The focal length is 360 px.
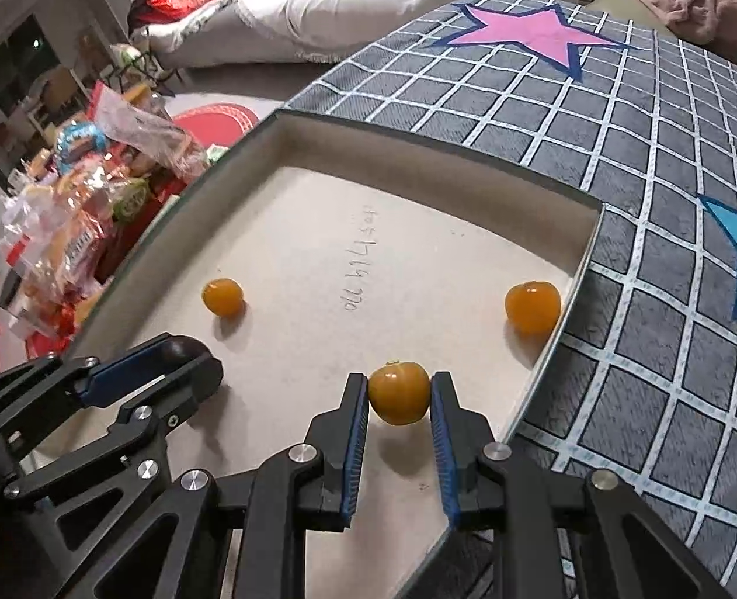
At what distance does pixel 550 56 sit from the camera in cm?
24.6

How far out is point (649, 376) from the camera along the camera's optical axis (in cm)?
11.7

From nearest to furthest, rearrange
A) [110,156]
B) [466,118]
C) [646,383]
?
[646,383] → [466,118] → [110,156]

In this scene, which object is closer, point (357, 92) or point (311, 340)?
point (311, 340)

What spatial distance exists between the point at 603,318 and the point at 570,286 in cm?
2.1

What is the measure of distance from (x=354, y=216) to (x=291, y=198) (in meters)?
0.047

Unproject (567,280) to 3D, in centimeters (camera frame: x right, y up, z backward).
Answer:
(9.0, 0.8, -14.6)

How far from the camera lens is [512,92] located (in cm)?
22.5

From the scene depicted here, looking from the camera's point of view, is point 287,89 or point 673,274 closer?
point 673,274

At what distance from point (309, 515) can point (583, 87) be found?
0.320 m

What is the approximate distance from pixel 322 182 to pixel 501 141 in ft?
0.380

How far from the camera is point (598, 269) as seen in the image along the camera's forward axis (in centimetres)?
14.6

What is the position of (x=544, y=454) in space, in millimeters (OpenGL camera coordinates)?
(66, -60, -117)

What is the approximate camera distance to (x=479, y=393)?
133 mm

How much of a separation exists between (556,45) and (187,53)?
7.248 feet

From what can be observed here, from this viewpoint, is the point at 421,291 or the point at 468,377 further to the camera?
the point at 421,291

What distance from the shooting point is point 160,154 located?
533 mm

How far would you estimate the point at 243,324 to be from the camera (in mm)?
173

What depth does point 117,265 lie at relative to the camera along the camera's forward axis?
1.518 feet

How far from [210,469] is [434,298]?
0.428ft

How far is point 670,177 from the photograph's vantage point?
0.517 feet

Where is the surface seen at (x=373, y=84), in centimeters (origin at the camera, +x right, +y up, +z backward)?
(0.1, 18.0, -26.4)

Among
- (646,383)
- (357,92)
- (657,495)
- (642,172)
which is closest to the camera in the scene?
(657,495)
